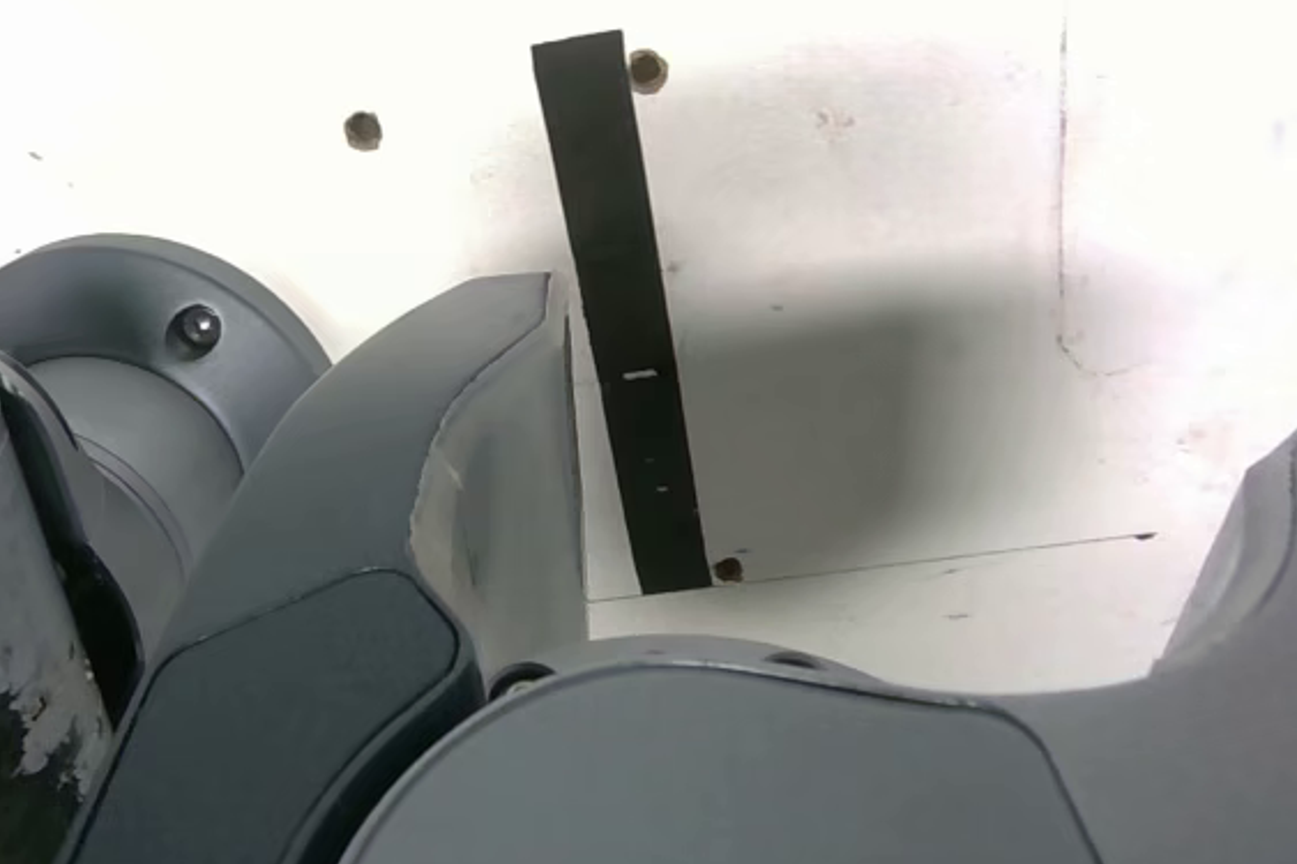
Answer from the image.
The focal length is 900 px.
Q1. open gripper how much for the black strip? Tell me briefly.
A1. Looks like 1.9 centimeters.

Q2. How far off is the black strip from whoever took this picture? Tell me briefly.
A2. I'd say 19.4 centimeters.

